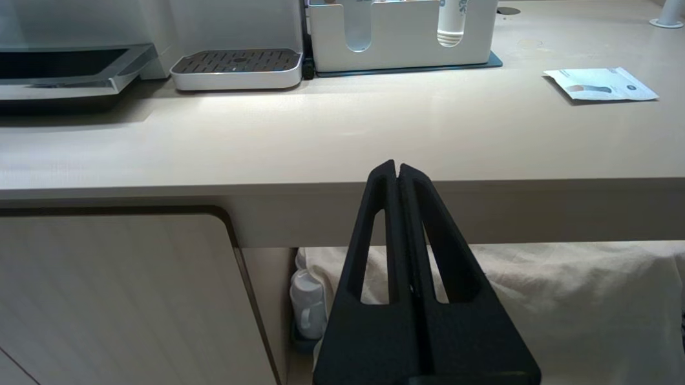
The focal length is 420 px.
1. In three-dimensional space, how far apart are the spot at pixel 481,15 and the spot at pixel 393,132, in cm?
25.5
2. Find the distance between the spot at pixel 173,131 and the camera. Use cm.
54.3
3. Estimate the camera's range to the spot at pixel 91,226. Use cm.
49.1
4. Say whether the spot at pixel 481,15 is located less than 100 cm from the camera that shot this.
yes
